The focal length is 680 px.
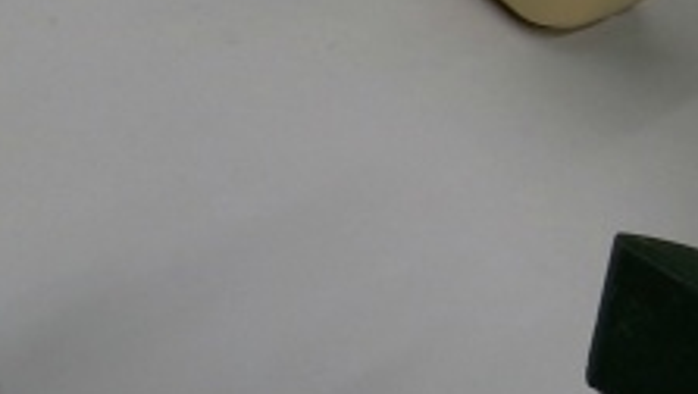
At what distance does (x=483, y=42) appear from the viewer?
0.30 m

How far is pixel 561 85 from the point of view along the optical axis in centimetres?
29.5

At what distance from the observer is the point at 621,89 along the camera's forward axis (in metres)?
0.31

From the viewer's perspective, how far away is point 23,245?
17.7cm

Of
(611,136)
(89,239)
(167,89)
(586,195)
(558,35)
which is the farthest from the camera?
(558,35)

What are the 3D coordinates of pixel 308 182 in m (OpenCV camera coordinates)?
(-0.014, -0.004, 0.223)

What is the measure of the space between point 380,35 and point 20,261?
16.9cm

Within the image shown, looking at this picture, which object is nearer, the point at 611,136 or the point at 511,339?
the point at 511,339

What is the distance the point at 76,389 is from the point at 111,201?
60 millimetres

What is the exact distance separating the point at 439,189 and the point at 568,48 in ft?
0.37

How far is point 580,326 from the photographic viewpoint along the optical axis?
220mm

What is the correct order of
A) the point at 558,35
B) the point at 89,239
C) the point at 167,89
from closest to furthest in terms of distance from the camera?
the point at 89,239 → the point at 167,89 → the point at 558,35

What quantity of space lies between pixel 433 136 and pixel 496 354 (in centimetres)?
8.6

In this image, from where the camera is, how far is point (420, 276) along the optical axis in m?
0.21

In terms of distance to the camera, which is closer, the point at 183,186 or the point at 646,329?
the point at 646,329

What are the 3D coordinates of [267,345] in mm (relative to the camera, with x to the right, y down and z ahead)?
(-22, 40, 182)

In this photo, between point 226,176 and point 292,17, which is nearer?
point 226,176

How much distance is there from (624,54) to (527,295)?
0.15 metres

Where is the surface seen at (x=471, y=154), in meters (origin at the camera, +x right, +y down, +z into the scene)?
(0.042, -0.014, 0.254)

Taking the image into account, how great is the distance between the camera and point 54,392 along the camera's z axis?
6.10 inches

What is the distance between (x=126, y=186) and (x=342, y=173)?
7.1 cm

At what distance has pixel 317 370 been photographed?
7.16 inches

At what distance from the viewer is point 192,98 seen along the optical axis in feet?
0.76
